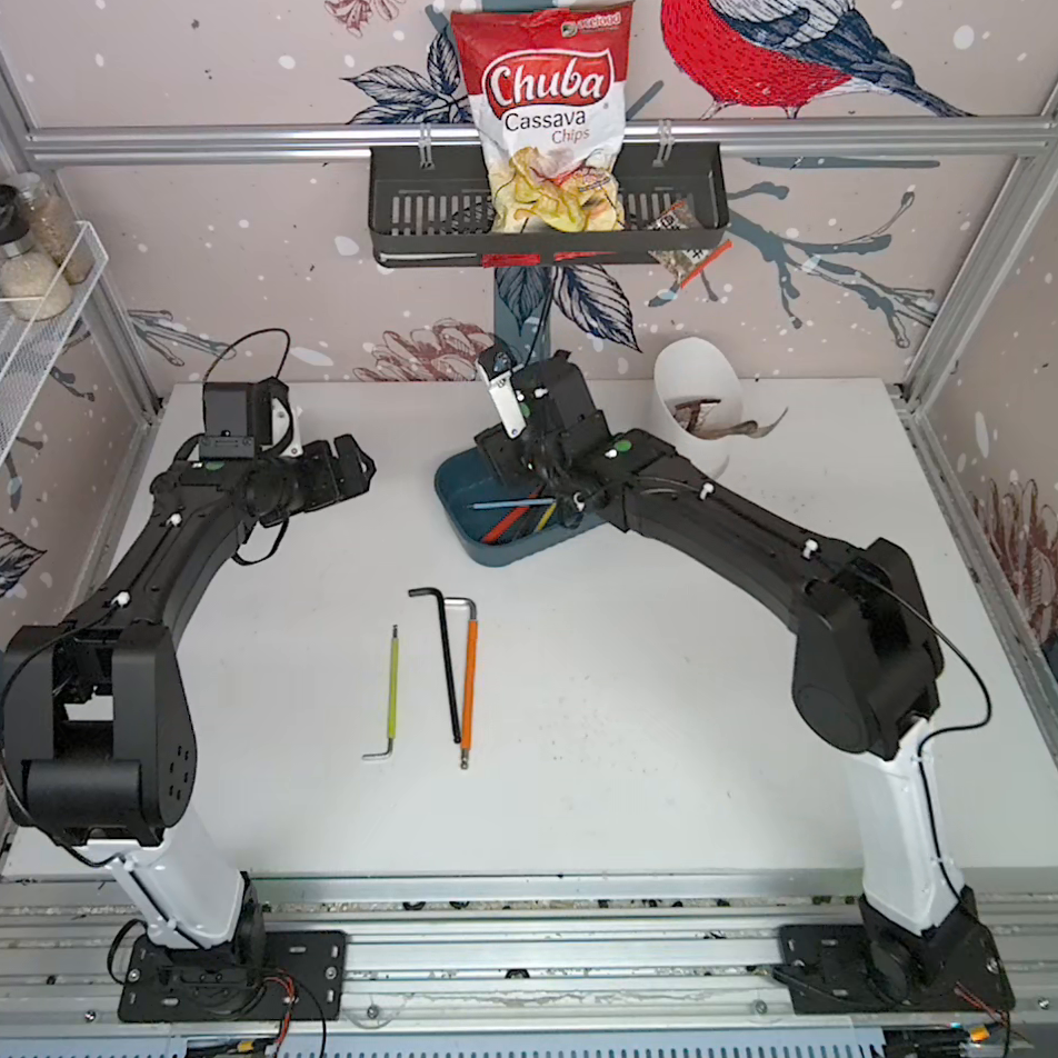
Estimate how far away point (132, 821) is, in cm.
48.0
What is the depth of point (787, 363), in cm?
125.5
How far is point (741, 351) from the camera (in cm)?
123.1
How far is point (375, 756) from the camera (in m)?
0.880
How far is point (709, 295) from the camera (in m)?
1.182
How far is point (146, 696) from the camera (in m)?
0.472
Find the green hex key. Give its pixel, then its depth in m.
(396, 649), 0.964 m
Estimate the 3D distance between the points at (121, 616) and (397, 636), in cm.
50.0
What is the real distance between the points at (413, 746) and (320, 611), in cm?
21.1
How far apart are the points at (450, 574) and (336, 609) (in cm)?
15.1
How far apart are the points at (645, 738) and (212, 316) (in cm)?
83.0
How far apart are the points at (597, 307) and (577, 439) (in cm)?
51.9
